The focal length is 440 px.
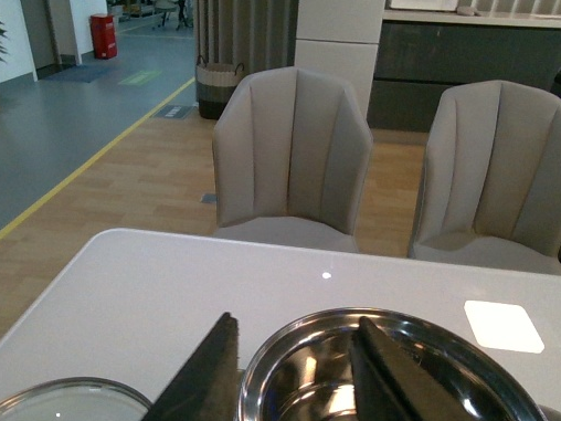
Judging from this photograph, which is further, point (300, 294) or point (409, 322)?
point (300, 294)

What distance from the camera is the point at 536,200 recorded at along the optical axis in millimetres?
1383

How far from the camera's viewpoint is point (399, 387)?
75mm

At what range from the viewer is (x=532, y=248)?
1422mm

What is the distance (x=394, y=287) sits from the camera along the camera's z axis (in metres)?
0.722

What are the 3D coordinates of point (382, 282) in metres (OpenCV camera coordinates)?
(0.168, 0.119, 0.735)

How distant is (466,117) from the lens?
1326 millimetres

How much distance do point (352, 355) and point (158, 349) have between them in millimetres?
529

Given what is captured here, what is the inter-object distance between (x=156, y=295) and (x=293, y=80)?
2.980ft

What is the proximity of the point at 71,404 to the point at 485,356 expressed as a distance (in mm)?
441

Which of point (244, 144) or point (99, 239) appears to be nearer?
point (99, 239)

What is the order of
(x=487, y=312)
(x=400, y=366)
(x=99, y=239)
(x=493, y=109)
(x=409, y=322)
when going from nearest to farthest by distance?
(x=400, y=366)
(x=409, y=322)
(x=487, y=312)
(x=99, y=239)
(x=493, y=109)

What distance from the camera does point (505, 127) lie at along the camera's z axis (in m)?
1.351

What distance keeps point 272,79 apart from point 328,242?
20.79 inches

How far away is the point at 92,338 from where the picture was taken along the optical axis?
578 millimetres

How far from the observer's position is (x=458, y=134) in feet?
4.351

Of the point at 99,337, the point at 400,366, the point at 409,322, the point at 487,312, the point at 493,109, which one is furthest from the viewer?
the point at 493,109

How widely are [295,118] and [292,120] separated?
1.2cm

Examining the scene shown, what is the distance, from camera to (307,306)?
67.0cm

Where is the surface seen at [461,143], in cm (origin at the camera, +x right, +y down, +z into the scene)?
(52.6, -19.5, 133.3)

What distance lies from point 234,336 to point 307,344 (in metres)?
0.340

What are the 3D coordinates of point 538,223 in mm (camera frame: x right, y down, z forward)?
(790, 42, 1395)

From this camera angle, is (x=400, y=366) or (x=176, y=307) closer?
(x=400, y=366)
